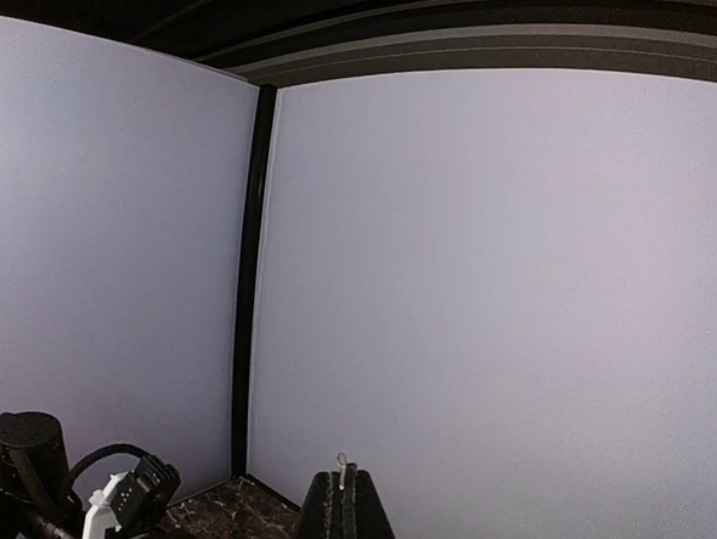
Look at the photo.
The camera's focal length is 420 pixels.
Need depth of the surface at (174, 258) from the camera. (Unit: meters) Format: JSON -> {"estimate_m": 0.761}
how far away is the surface at (523, 197) from the surface at (498, 448)
(Unit: meters) Format: JSON -> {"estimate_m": 0.397}
How far from the surface at (664, 333) is the surface at (148, 16) (meters)? Format: JSON -> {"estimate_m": 3.934}
